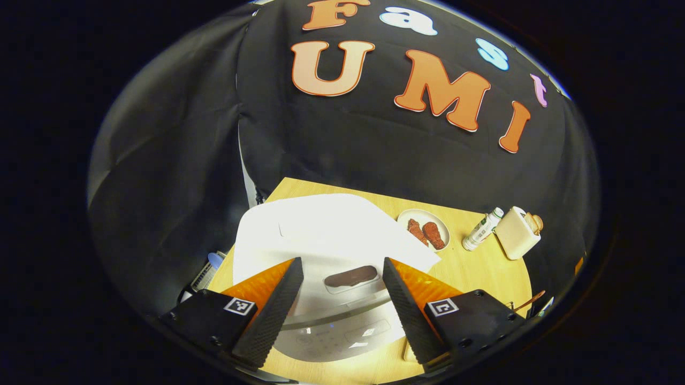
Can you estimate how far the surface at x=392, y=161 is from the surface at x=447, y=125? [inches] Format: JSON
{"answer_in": 10.7}
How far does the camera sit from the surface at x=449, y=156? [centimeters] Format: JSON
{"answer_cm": 57.1}
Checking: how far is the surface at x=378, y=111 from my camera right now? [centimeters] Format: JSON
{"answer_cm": 51.5}
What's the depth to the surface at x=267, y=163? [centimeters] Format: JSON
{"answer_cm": 82.1}
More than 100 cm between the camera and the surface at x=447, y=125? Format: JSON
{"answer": false}
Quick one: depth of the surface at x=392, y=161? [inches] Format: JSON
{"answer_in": 24.8}
